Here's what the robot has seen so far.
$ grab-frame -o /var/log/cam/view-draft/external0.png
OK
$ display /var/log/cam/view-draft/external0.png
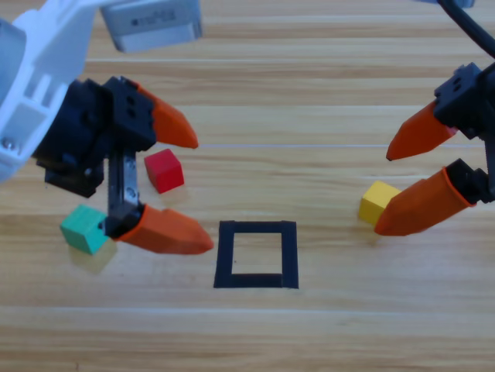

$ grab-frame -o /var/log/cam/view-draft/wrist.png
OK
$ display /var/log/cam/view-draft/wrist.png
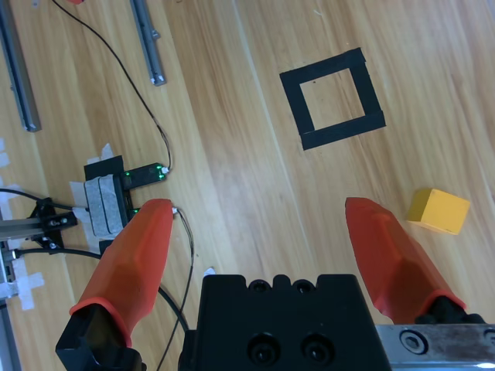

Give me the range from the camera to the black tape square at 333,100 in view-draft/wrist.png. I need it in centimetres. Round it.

37 cm

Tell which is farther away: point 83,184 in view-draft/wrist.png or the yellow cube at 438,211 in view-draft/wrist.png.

point 83,184 in view-draft/wrist.png

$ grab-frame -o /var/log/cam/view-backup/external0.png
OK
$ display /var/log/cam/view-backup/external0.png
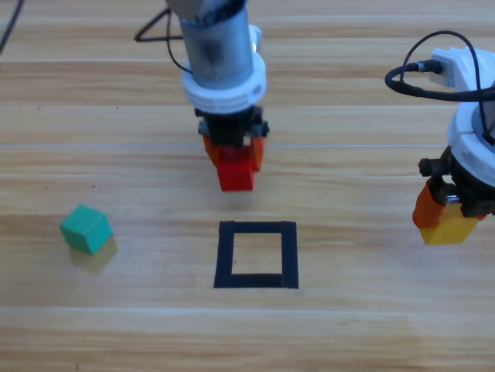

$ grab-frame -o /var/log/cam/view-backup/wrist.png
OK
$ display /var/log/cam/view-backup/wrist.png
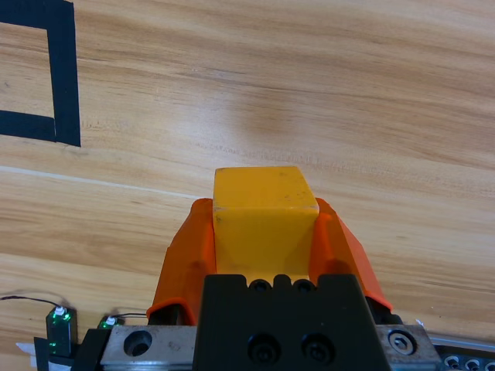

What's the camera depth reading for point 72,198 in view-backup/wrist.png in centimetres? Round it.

26 cm

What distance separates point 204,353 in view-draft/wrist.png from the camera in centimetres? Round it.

6 cm

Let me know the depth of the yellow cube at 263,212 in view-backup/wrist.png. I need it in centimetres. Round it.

12 cm

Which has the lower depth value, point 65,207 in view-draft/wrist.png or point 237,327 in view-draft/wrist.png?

point 237,327 in view-draft/wrist.png

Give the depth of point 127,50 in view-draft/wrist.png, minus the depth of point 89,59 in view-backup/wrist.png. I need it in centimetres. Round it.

19 cm

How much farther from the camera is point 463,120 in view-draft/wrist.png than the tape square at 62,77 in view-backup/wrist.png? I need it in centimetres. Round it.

13 cm

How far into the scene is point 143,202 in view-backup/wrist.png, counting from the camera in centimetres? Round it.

26 cm

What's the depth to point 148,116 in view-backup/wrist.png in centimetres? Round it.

23 cm

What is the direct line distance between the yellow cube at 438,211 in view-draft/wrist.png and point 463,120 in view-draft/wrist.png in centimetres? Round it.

12 cm

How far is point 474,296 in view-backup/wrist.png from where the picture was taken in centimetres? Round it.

30 cm

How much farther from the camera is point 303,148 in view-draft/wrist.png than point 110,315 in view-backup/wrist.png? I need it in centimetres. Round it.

6 cm

